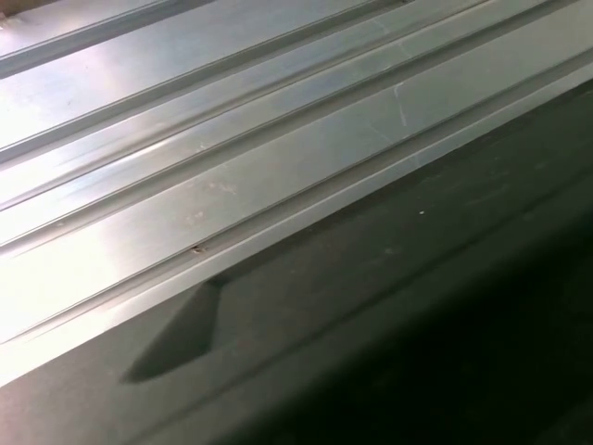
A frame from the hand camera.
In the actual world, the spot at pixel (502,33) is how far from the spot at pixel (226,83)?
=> Around 17.1 cm
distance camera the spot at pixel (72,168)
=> Around 17.6 cm
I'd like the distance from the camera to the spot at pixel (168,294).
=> Around 18.6 cm
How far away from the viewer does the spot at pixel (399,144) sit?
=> Around 20.9 cm
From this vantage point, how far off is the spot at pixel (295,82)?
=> Around 19.9 cm
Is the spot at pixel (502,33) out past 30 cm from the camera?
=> Nope
